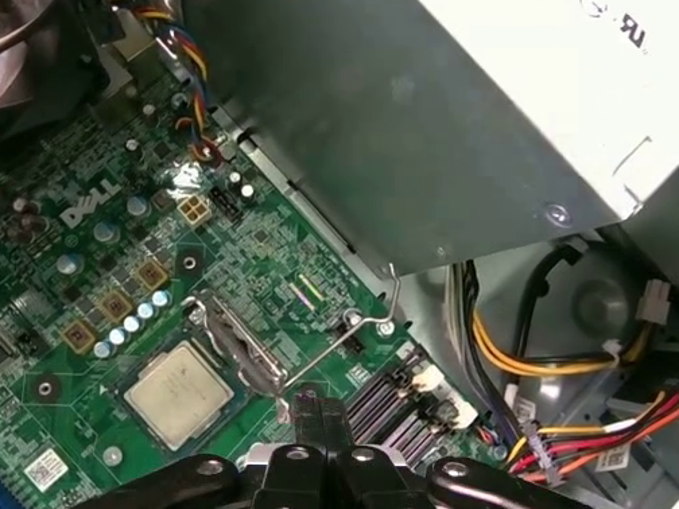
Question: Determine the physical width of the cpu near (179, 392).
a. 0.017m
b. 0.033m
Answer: b

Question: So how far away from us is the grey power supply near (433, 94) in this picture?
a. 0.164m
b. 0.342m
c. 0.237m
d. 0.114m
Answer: d

